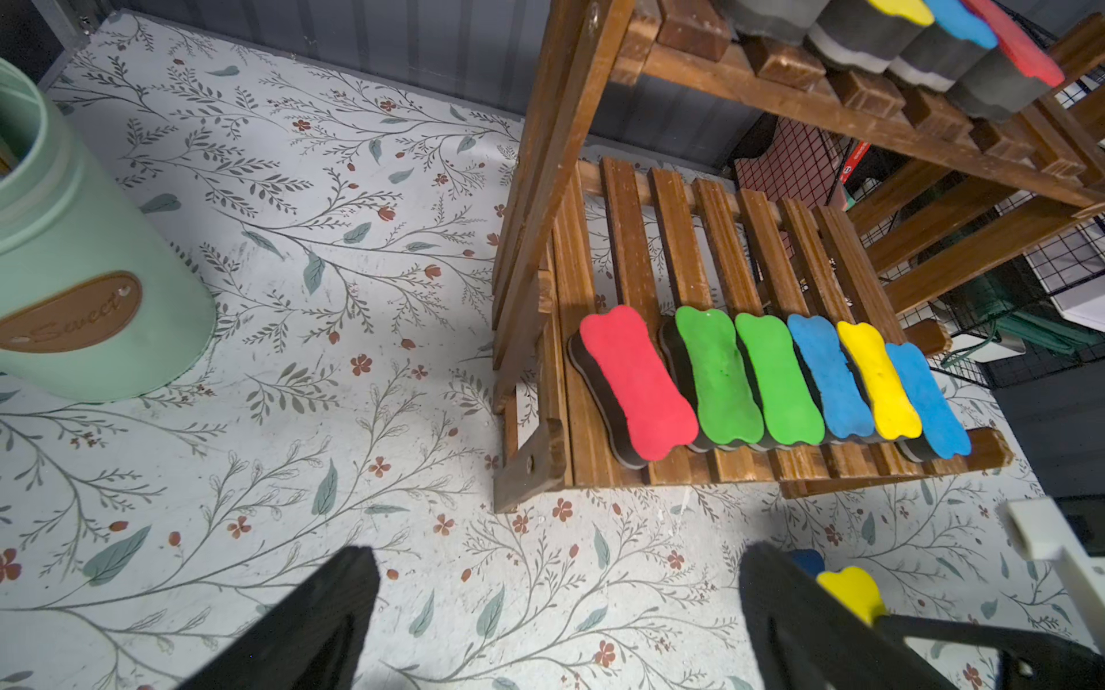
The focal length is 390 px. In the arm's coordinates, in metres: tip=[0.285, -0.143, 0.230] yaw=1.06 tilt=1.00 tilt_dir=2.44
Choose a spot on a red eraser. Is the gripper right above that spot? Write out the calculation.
Red eraser: at (662, 420)
Going straight down, the gripper lands at: (467, 570)
Offset right in the picture ~ 0.064 m
Offset up in the picture ~ 0.053 m
Picture right, in the arm's axes = (cos(yaw), sin(yaw)) = (cos(1.06), sin(1.06)) = (0.489, 0.872)
Picture up, in the arm's axes = (-sin(yaw), cos(yaw)) = (-0.872, 0.489)
Move = offset right * picture right + offset up * picture up = 0.064 * (0.489, 0.872) + 0.053 * (-0.872, 0.489) = (-0.015, 0.082) m
New position = tip + move = (0.285, -0.143) + (-0.015, 0.082) = (0.270, -0.061) m
Distance to move = sqrt((-0.015)**2 + 0.082**2) = 0.083 m
Lined up (within 0.02 m)? 0.083 >= 0.02, so no
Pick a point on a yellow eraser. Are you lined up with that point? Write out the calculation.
Yellow eraser: at (895, 415)
Going straight down, the gripper lands at: (467, 570)
Offset right in the picture ~ 0.218 m
Offset up in the picture ~ 0.071 m
Picture right, in the arm's axes = (cos(yaw), sin(yaw)) = (cos(1.06), sin(1.06)) = (0.489, 0.872)
Picture up, in the arm's axes = (-sin(yaw), cos(yaw)) = (-0.872, 0.489)
Move = offset right * picture right + offset up * picture up = 0.218 * (0.489, 0.872) + 0.071 * (-0.872, 0.489) = (0.045, 0.225) m
New position = tip + move = (0.285, -0.143) + (0.045, 0.225) = (0.330, 0.082) m
Distance to move = sqrt(0.045**2 + 0.225**2) = 0.229 m
Lined up (within 0.02 m)? 0.229 >= 0.02, so no
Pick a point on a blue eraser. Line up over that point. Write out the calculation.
Blue eraser: at (846, 413)
Going straight down, the gripper lands at: (467, 570)
Offset right in the picture ~ 0.180 m
Offset up in the picture ~ 0.069 m
Picture right, in the arm's axes = (cos(yaw), sin(yaw)) = (cos(1.06), sin(1.06)) = (0.489, 0.872)
Picture up, in the arm's axes = (-sin(yaw), cos(yaw)) = (-0.872, 0.489)
Move = offset right * picture right + offset up * picture up = 0.180 * (0.489, 0.872) + 0.069 * (-0.872, 0.489) = (0.028, 0.191) m
New position = tip + move = (0.285, -0.143) + (0.028, 0.191) = (0.313, 0.048) m
Distance to move = sqrt(0.028**2 + 0.191**2) = 0.193 m
Already lined up (within 0.02 m)? 0.193 >= 0.02, so no
